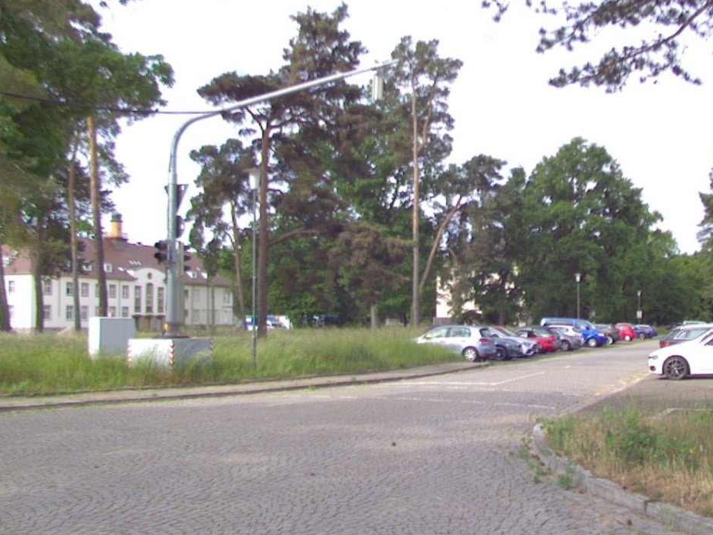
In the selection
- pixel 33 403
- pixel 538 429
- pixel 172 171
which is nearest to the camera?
pixel 538 429

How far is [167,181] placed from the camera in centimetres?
1986

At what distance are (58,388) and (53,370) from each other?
18.4 inches

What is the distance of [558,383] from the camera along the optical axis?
2029cm

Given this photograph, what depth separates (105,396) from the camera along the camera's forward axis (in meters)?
17.5

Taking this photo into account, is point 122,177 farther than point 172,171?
Yes

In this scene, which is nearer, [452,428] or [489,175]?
[452,428]

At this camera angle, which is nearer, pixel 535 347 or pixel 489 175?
pixel 535 347

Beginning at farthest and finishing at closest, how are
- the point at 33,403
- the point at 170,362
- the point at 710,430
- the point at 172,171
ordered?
the point at 172,171, the point at 170,362, the point at 33,403, the point at 710,430

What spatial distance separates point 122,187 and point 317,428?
49.3 metres

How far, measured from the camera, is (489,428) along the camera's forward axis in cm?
1137

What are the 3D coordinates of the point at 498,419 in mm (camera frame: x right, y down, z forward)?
(2354, 2440, 12373)

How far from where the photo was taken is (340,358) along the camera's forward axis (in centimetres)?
2290

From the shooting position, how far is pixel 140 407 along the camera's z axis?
16122mm

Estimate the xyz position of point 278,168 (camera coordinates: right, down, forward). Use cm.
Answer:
(-323, -406, 3336)

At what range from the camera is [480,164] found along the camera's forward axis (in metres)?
79.1

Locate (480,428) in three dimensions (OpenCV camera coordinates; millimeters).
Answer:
(1878, 2371, 11378)

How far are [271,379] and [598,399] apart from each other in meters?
8.43

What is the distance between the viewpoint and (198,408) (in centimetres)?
1515

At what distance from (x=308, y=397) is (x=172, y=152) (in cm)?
707

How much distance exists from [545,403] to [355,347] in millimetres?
9241

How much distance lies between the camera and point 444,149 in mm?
60088

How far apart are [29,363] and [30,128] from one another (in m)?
14.8
